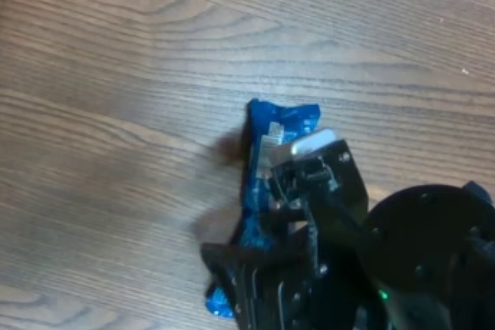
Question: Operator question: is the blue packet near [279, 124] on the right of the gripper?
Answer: yes

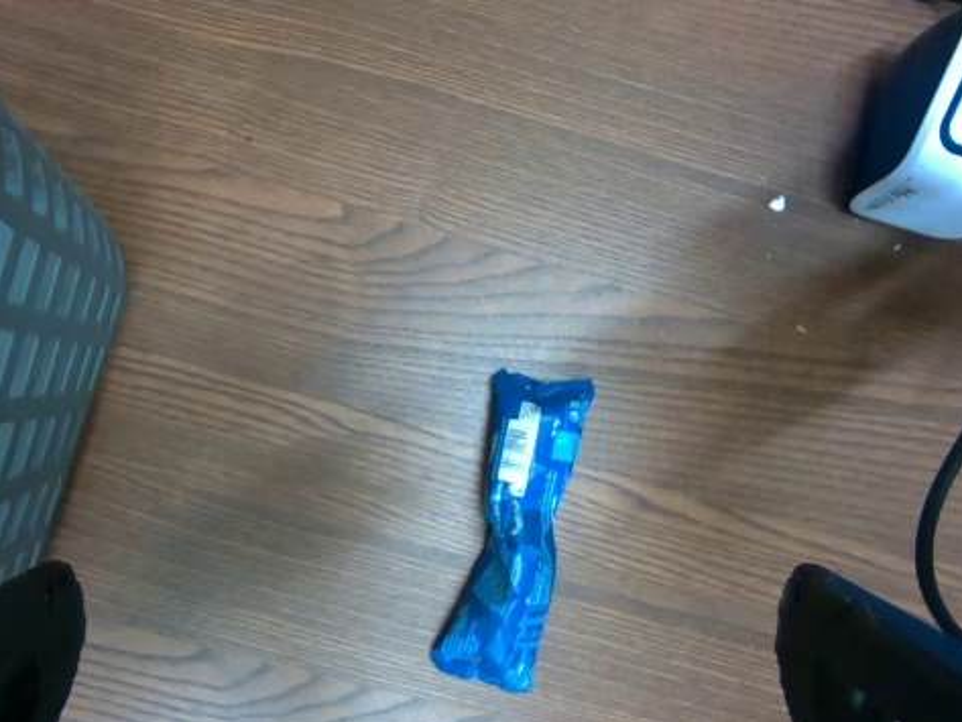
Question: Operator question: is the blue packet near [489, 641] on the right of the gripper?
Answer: yes

